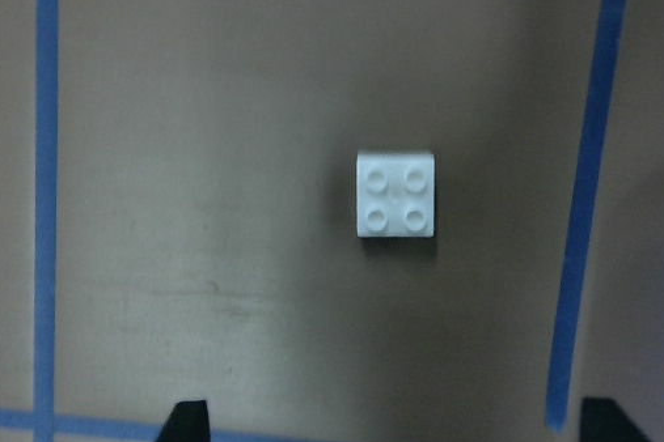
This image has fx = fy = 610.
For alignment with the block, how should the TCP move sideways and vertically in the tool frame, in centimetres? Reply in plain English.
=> In the plane at right angles to the fingers, the tool must move to align with the block by 1 centimeter right and 4 centimeters up.
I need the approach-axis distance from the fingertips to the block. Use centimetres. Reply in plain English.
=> The approach depth from the fingertips to the block is about 10 centimeters.
